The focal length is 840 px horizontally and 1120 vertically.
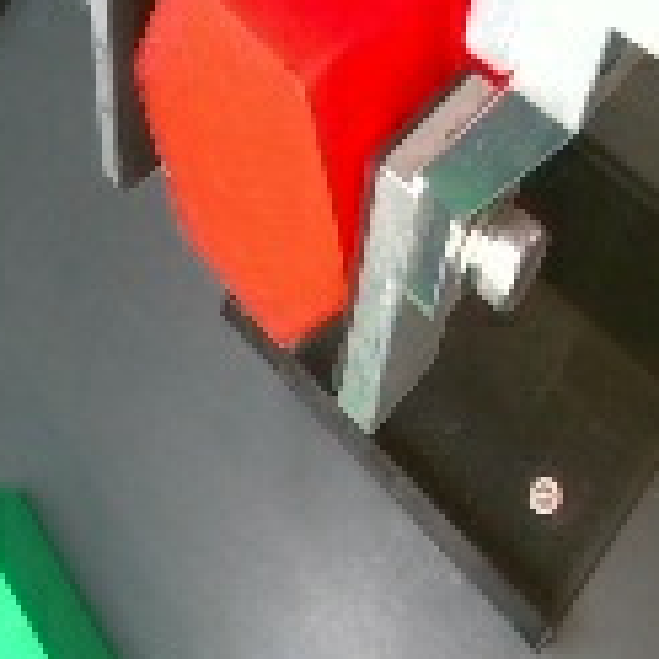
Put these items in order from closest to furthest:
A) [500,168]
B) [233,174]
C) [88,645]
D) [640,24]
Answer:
[640,24] < [500,168] < [233,174] < [88,645]

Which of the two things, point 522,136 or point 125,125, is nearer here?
point 522,136

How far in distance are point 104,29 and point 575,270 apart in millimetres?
200

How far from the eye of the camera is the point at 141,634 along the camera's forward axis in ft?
1.076

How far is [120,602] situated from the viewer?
1.091 feet

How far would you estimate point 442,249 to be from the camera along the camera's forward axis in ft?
0.359

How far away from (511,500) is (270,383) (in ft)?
0.320

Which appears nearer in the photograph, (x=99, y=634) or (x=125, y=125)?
(x=125, y=125)

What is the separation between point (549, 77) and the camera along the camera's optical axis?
4.04 inches

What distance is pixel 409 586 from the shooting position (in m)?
0.308

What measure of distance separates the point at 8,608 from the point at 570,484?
20.1 cm

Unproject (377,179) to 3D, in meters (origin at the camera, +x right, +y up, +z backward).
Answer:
(0.006, 0.014, -0.112)

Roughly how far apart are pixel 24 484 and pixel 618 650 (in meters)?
0.240

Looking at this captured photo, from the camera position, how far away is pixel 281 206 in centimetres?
13.2

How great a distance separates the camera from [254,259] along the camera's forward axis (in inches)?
5.64

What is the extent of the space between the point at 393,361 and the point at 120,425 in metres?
0.240

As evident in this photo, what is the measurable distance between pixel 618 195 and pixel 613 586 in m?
0.097

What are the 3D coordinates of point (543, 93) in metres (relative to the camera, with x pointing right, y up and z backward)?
(0.024, 0.020, -0.104)

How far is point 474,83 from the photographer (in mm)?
117

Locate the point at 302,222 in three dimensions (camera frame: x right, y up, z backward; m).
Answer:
(-0.004, 0.012, -0.129)

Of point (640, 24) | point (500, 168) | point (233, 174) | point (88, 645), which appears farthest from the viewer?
point (88, 645)

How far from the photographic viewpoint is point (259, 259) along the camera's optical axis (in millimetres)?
142

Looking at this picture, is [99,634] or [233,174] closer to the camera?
[233,174]
